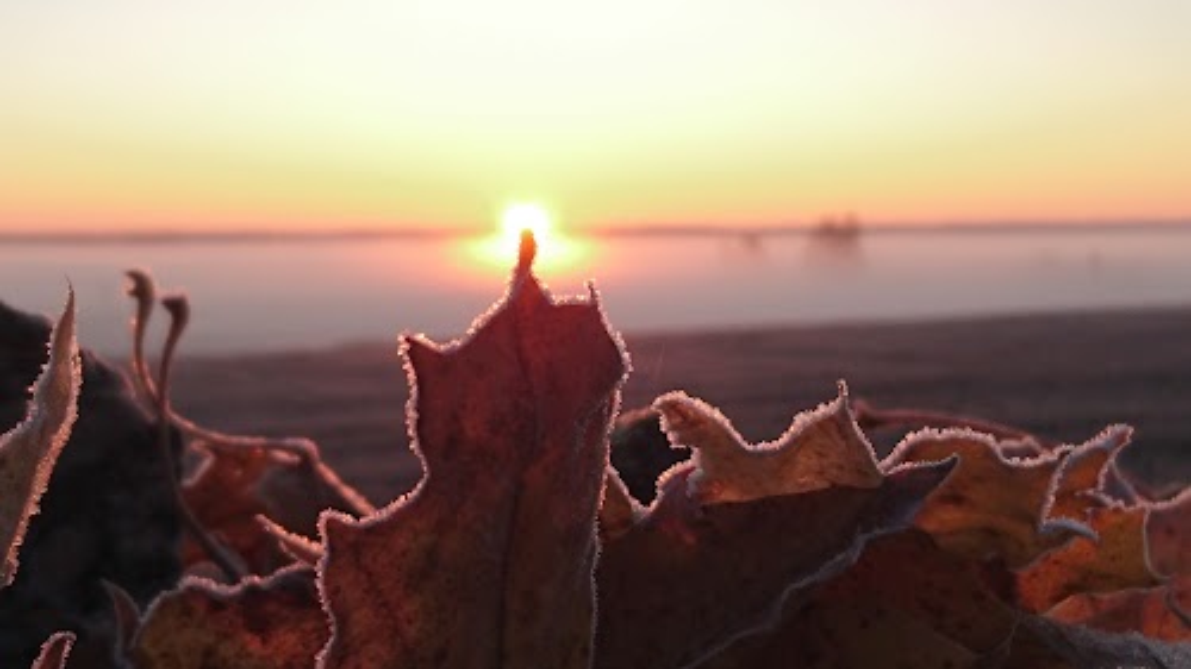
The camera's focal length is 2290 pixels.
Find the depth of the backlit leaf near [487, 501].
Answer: About 10.5 inches.
